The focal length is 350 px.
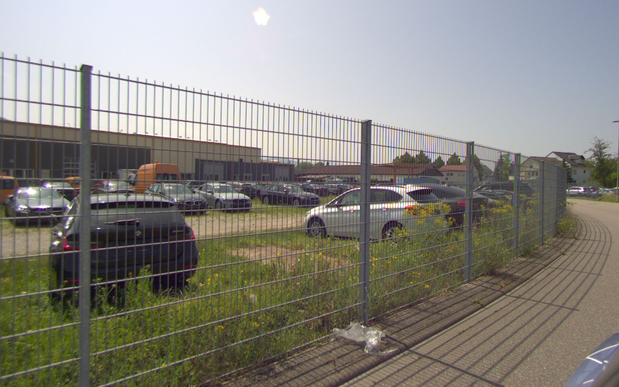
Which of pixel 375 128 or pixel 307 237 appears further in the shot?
pixel 307 237

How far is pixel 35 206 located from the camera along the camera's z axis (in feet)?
6.36

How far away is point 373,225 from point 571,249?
465cm

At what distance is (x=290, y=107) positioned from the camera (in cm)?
297

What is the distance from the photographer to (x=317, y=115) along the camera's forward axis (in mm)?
3119

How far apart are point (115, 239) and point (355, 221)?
6364 millimetres

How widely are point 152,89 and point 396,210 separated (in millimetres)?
7367

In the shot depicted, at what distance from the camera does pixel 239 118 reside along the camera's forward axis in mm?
2636

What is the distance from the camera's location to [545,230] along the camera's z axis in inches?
366

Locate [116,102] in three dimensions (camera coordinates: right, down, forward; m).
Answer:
(-1.16, -0.53, 2.14)

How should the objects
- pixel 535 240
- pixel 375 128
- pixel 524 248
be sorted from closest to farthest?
1. pixel 375 128
2. pixel 524 248
3. pixel 535 240

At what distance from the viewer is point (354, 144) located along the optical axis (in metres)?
3.48

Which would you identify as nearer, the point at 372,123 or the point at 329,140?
the point at 329,140

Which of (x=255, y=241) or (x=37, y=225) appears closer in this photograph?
(x=37, y=225)

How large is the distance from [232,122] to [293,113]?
1.85 feet

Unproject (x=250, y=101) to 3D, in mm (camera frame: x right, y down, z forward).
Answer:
(-456, -685, 2732)

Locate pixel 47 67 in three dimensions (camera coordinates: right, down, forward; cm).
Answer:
(-145, -67, 196)

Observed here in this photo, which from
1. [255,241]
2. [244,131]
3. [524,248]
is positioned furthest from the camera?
[255,241]

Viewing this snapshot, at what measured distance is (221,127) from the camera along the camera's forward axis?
8.30 ft

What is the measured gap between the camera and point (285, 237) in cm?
1029

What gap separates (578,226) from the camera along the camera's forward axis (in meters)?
12.6

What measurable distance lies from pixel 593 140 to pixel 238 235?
3429 inches

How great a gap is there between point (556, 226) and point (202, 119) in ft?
37.2
